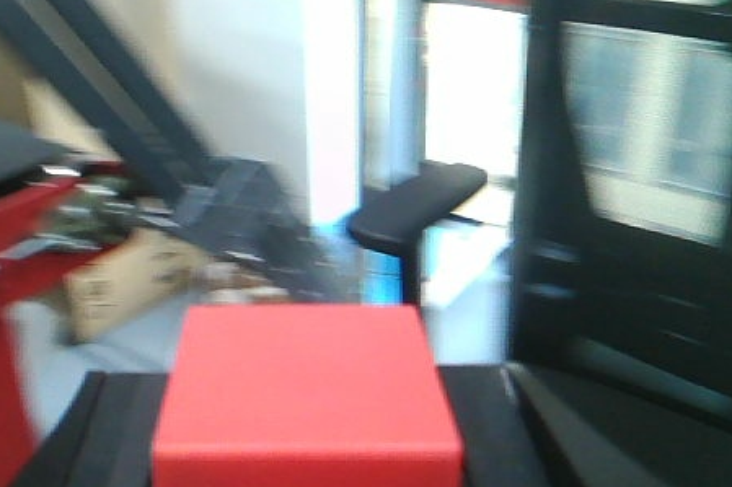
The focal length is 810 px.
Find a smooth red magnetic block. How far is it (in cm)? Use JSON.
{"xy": [307, 465], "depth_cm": 8.3}
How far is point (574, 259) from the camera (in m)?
1.014
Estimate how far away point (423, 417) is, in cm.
9.3
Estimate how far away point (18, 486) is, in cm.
8.5
